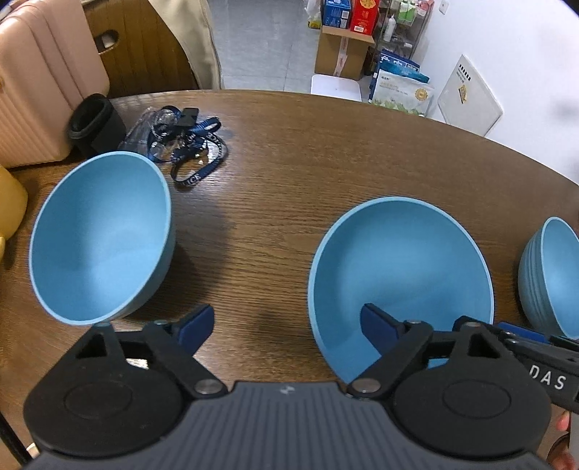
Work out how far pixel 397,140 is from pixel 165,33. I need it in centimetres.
42.4 cm
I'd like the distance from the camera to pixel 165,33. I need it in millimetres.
About 330 mm from the camera.
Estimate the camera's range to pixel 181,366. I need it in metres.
Pixel 181,366 sits about 0.066 m away.
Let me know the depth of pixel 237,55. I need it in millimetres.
Its depth is about 1606 mm.
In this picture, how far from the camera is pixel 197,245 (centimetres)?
Estimated at 24.5 cm.
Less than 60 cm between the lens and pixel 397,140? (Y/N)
Y
